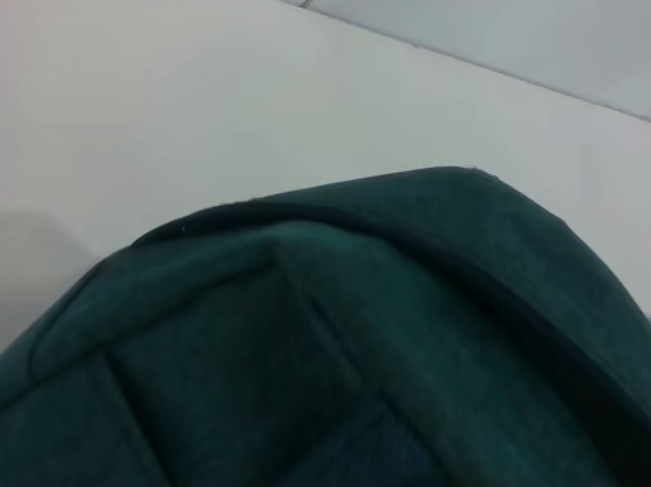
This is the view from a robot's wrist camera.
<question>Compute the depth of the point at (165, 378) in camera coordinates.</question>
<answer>20.7 cm</answer>
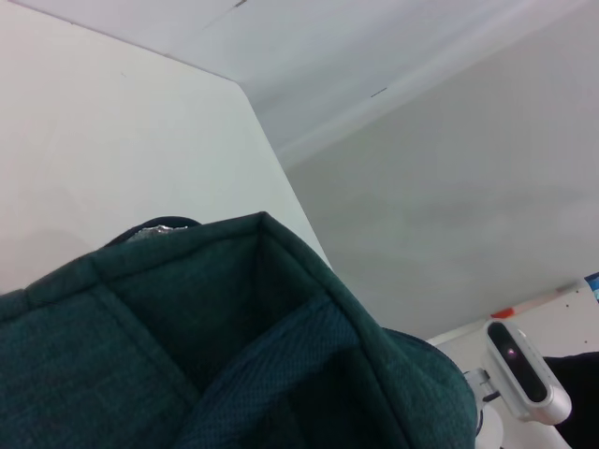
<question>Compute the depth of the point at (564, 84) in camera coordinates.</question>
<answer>138.0 cm</answer>
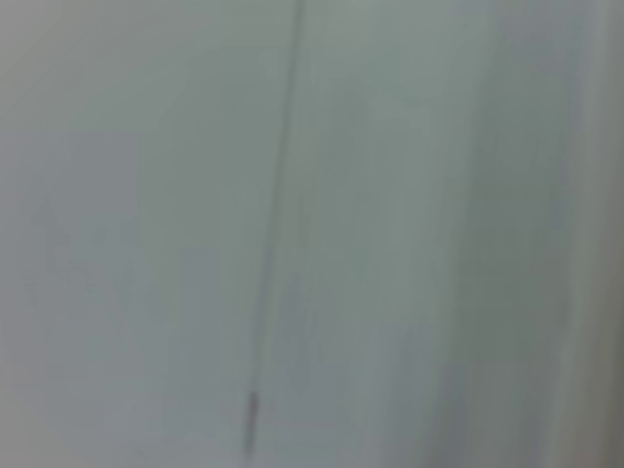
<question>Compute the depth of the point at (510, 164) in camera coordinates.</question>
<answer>106.9 cm</answer>
